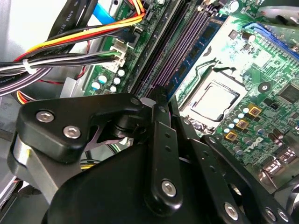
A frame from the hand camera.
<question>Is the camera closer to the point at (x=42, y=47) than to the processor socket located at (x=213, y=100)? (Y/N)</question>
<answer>Y</answer>
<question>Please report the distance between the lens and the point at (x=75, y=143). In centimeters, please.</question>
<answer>Relative to the camera, the point at (x=75, y=143) sits at a depth of 6.8 cm.</answer>
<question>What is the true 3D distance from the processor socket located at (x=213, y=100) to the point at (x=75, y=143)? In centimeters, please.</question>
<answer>The 3D distance between the processor socket located at (x=213, y=100) and the point at (x=75, y=143) comes to 14.8 cm.</answer>
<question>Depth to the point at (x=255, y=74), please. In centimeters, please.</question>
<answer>The estimated depth of the point at (x=255, y=74) from the camera is 17.6 cm.</answer>
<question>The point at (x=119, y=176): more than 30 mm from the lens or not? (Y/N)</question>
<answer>Y</answer>
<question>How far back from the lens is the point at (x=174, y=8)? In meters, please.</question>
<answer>From the viewpoint of this photo, the point at (x=174, y=8) is 0.120 m away.</answer>
